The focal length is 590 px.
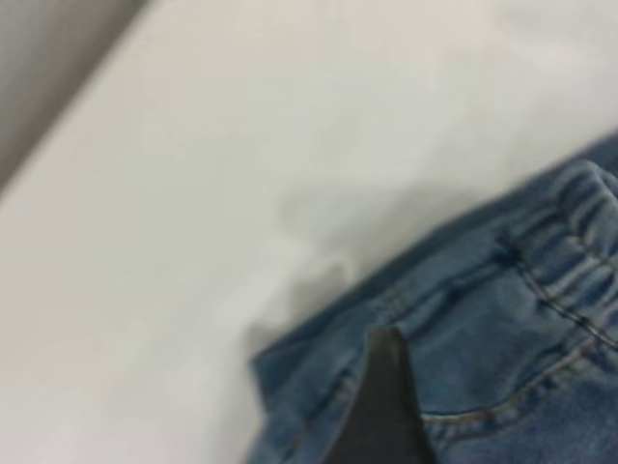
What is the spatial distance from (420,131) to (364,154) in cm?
2.8

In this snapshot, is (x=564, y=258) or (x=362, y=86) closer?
(x=564, y=258)

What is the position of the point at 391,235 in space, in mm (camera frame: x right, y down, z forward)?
(36, -2, 278)

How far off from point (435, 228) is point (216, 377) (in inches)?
4.85

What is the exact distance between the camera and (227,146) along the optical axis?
11.22 inches

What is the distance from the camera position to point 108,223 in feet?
0.94

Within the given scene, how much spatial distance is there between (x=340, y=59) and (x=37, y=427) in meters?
0.23

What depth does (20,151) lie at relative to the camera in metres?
0.29

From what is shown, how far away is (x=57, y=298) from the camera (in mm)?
288

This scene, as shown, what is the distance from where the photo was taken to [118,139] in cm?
28.8

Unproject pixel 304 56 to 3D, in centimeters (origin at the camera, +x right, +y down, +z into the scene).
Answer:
(-0.5, -8.8, 28.5)

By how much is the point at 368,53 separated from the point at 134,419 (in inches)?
8.07

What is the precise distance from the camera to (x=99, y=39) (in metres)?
0.29

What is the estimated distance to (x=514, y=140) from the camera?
0.28 meters

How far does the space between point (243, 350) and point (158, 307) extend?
4.5cm

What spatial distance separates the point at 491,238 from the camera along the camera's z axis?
24.8 cm

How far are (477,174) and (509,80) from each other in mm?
48

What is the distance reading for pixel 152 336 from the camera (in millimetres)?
281

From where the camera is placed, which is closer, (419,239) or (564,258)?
(564,258)

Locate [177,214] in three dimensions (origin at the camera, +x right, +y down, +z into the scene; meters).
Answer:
(-0.066, -0.012, 0.284)
